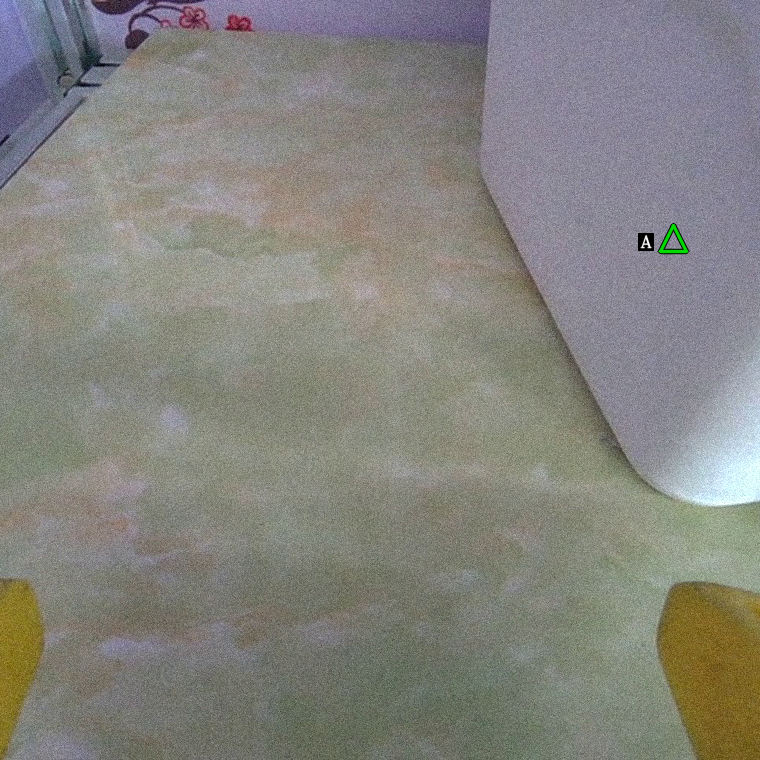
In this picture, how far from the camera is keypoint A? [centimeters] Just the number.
14.1
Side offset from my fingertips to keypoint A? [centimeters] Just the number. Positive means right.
7.3
